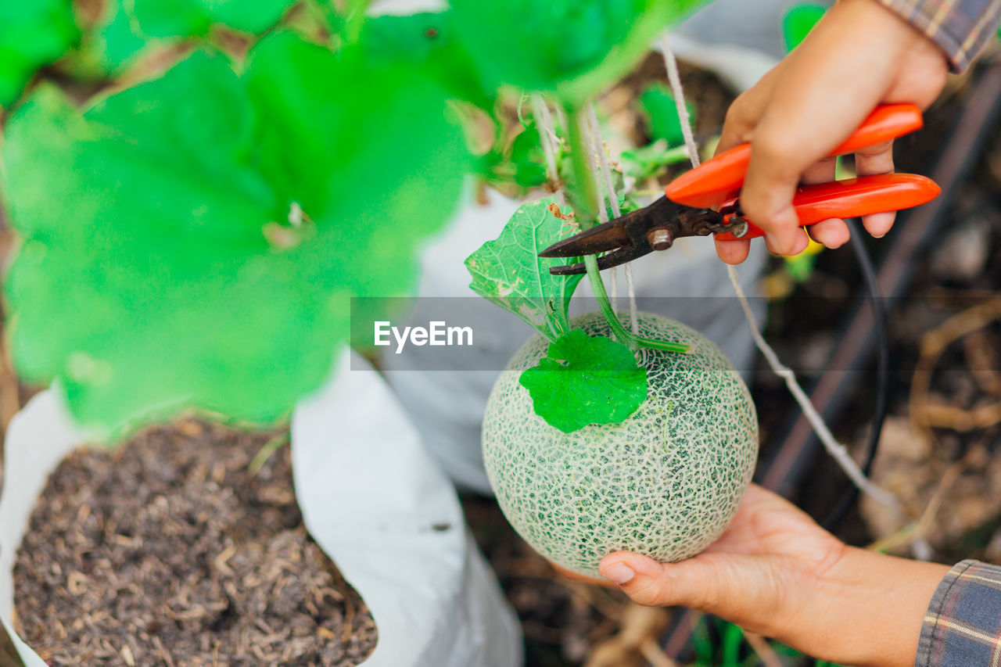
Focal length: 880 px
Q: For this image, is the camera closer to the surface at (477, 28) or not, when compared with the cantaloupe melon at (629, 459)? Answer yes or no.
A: yes
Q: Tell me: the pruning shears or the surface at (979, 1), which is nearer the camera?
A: surface at (979, 1)
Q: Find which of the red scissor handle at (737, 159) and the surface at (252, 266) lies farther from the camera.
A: surface at (252, 266)
